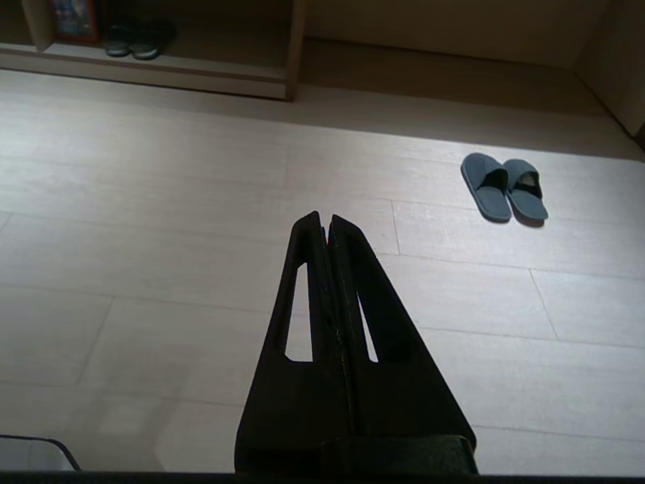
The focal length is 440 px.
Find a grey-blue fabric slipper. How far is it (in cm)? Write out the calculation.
Location: (524, 187)
Edges: (508, 194), (540, 186)
Apparent size = √((540 − 508)² + (194 − 186)²) = 33 px
Physical size ≈ 9.2 cm
Distance = focal length × physical size ÷ apparent size = 440 × 9.2 ÷ 33 = 122.7 cm
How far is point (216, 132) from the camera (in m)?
1.283
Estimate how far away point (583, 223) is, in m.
1.158
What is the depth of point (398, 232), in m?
1.074
